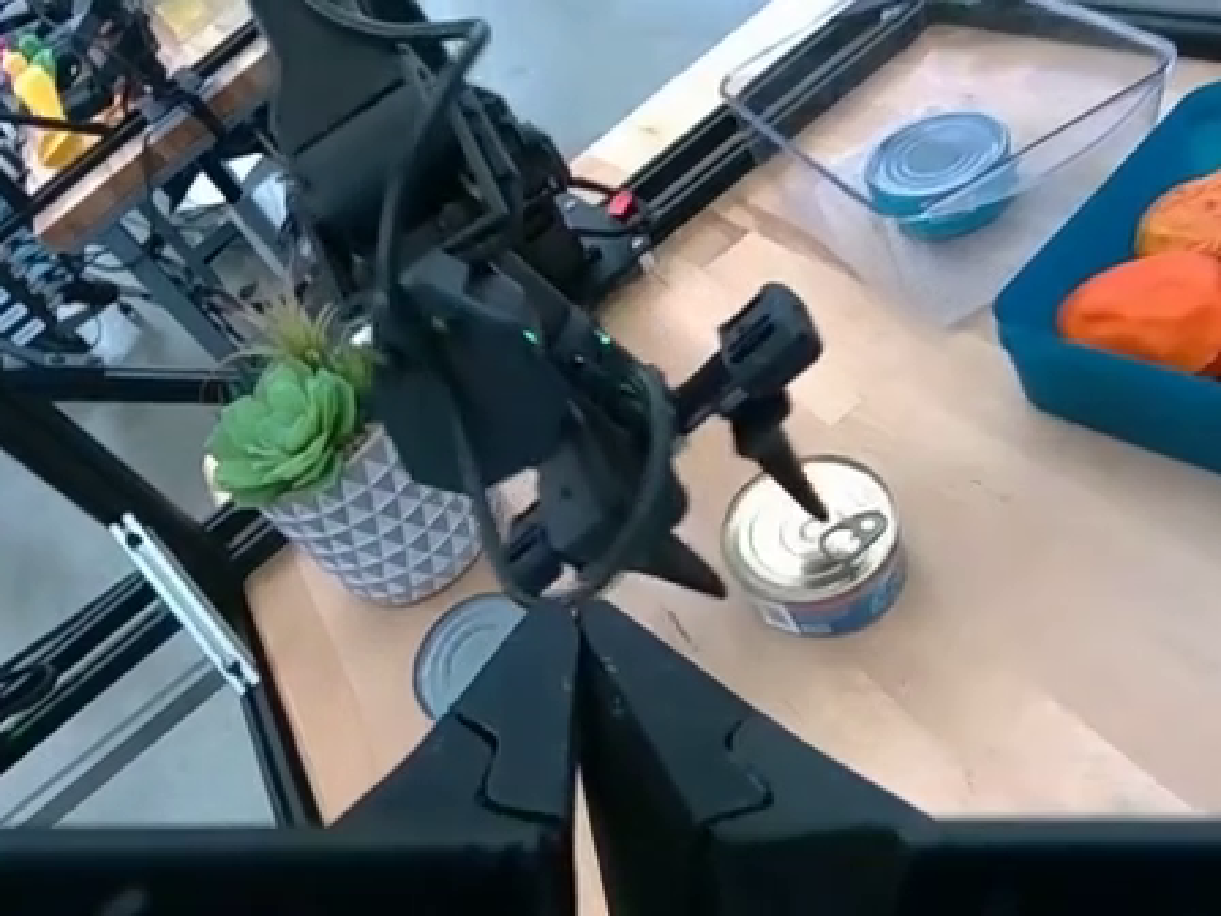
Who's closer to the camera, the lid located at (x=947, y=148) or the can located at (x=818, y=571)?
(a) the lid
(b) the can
b
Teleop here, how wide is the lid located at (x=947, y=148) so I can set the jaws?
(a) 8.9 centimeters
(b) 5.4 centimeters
a
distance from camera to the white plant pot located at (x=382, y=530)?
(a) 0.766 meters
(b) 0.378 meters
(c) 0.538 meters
c
